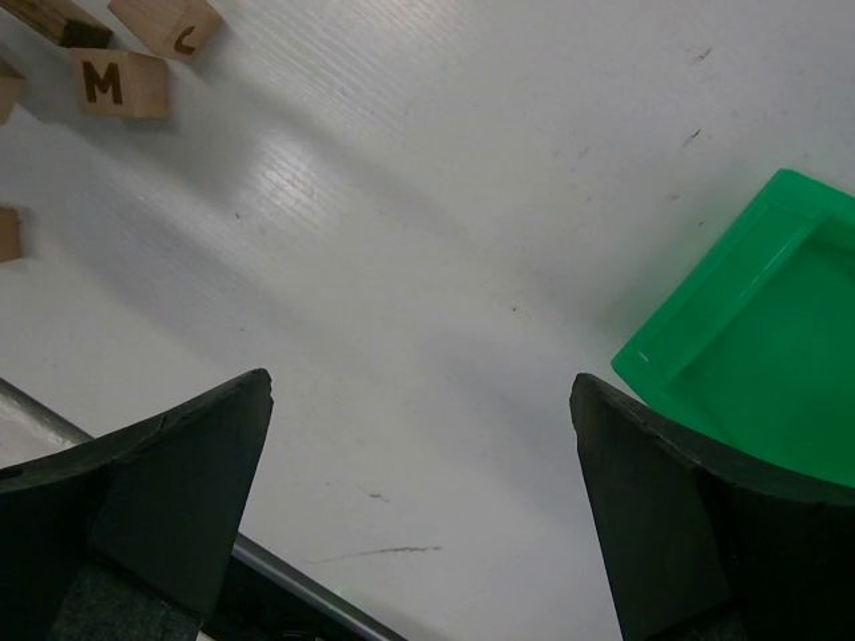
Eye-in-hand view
For horizontal centring in the image, the block at (120, 83) has to move to the right.
The sideways direction that takes the gripper away from the bright green plastic bin at (743, 357) is left.
